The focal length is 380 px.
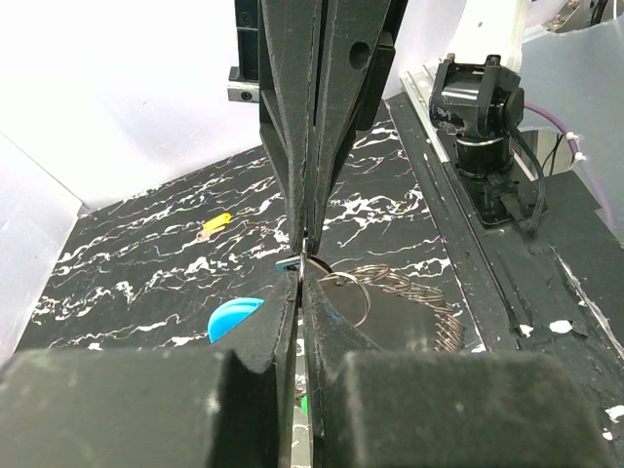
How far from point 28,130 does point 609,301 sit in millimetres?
944

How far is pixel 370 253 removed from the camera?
0.480 metres

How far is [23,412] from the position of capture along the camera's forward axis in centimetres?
3.0

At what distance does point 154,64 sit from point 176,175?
224mm

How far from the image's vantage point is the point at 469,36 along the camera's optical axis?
0.385 meters

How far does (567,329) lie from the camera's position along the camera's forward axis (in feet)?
1.136

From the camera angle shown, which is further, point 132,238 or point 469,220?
point 132,238

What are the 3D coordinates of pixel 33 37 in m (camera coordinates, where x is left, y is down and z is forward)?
(0.436, -0.321, 0.606)

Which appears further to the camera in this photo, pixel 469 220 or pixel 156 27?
pixel 156 27

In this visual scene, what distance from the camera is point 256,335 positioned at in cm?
8.5

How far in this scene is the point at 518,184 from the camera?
17.79 inches

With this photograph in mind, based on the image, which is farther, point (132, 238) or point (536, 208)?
point (132, 238)

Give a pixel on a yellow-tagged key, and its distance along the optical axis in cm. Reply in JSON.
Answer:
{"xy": [215, 226], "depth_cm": 63.4}

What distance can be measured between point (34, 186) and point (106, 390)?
92.3cm

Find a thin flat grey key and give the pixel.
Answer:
[302,265]

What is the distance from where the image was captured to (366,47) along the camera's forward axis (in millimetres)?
144

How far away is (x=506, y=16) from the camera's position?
0.366 meters

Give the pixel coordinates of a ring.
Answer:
(343, 292)

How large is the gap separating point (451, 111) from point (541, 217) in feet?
0.511

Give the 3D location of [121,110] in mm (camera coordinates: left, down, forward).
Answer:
(342, -236, 706)
